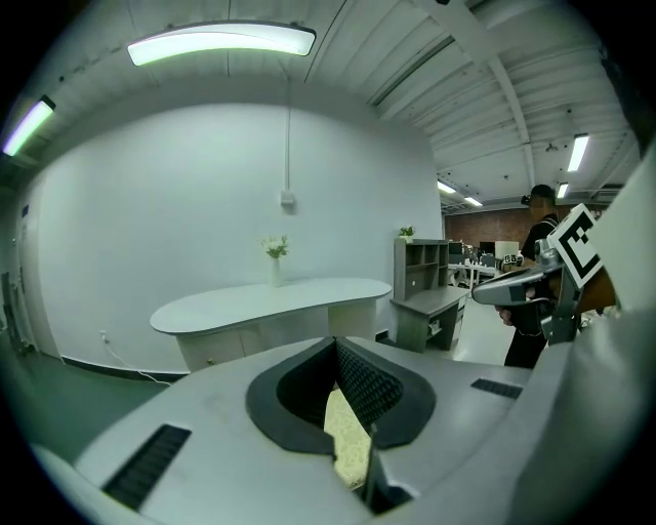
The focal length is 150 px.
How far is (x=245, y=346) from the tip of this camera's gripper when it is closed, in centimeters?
62.9

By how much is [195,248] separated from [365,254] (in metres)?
1.227

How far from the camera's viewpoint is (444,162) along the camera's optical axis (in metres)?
2.239

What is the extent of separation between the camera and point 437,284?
162.3 cm

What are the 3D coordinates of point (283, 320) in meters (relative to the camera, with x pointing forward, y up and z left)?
(1.009, -0.402, 0.330)

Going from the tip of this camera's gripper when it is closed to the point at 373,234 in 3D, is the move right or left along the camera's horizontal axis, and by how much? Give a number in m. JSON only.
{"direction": "right", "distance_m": 0.355}

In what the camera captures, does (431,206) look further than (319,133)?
Yes

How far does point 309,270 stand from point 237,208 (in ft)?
2.062

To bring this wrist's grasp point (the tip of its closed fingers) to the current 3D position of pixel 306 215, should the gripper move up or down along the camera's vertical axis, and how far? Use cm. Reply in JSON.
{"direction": "up", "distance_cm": 37.9}

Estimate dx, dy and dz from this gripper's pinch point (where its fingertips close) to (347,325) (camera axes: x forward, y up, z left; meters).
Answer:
(0.632, -0.264, -0.077)

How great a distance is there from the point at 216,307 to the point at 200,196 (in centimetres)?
70.9

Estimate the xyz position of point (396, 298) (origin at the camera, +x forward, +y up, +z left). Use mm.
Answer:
(1433, -358, -640)

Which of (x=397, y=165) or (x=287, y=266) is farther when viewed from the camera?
(x=397, y=165)

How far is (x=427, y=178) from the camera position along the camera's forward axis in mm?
1569

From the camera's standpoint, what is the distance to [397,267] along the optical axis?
4.545 ft

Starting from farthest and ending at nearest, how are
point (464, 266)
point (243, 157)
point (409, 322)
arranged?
1. point (464, 266)
2. point (409, 322)
3. point (243, 157)

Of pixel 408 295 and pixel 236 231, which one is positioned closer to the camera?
pixel 236 231

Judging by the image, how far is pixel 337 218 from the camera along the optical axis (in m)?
1.137

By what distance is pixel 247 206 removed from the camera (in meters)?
0.881

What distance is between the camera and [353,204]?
1176 mm

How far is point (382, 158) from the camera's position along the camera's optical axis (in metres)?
1.263

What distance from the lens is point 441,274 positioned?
1.719 meters

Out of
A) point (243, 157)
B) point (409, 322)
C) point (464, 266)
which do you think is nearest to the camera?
point (243, 157)

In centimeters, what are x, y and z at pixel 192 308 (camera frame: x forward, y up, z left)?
(53.4, -20.2, 61.4)

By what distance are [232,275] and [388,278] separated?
4.228 ft

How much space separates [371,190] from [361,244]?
1.600 ft

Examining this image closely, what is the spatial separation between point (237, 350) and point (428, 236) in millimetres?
1995
